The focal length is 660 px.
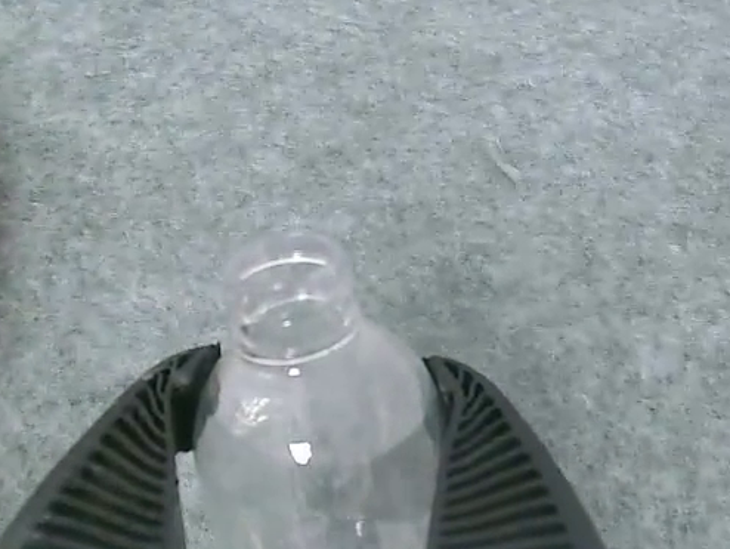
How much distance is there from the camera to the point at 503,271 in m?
0.27

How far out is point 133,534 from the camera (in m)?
0.09

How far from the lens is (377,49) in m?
0.32

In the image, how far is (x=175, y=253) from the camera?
0.849 ft

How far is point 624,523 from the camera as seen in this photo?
0.732ft

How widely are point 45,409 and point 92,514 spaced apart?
0.16 m

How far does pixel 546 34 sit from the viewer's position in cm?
33.3

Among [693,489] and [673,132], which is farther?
[673,132]

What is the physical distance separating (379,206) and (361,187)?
0.039ft

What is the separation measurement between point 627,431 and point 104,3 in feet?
0.99

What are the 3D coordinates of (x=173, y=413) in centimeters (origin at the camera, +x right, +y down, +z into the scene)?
(-3.3, 2.4, 11.4)

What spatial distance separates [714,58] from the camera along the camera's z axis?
1.092 ft

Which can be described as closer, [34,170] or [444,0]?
[34,170]

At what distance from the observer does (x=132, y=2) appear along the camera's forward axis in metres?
0.33

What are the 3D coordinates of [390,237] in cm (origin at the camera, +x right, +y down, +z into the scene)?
(1.0, -1.5, 26.9)

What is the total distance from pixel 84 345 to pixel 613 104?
25.2 centimetres

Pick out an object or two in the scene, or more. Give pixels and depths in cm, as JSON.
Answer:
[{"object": "uncapped bottle", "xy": [302, 462], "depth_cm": 11.7}]
